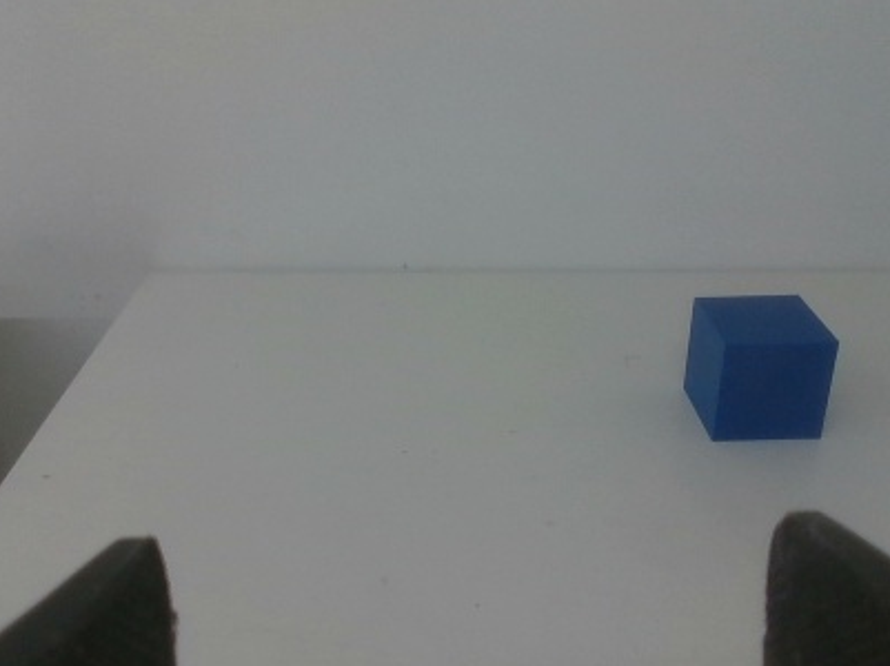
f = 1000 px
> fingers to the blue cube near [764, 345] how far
35.0 centimeters
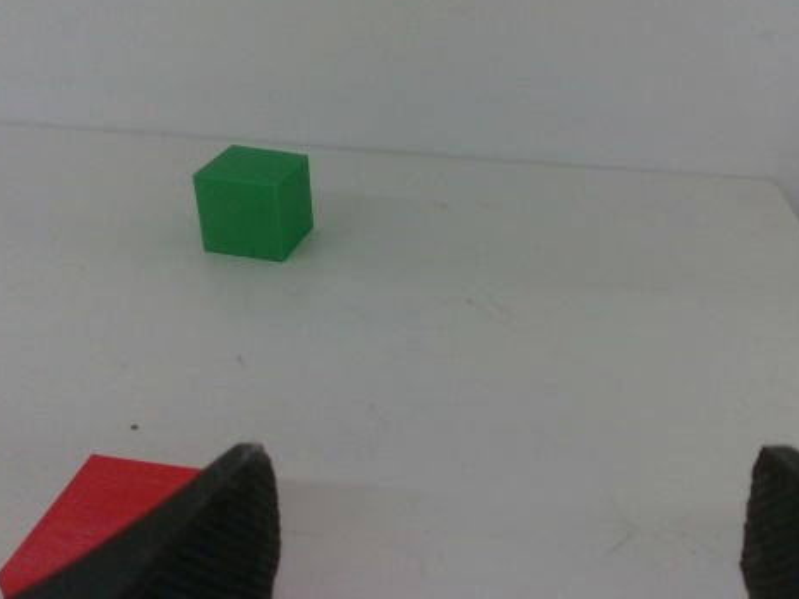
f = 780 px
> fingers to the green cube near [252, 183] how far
38.3 centimeters
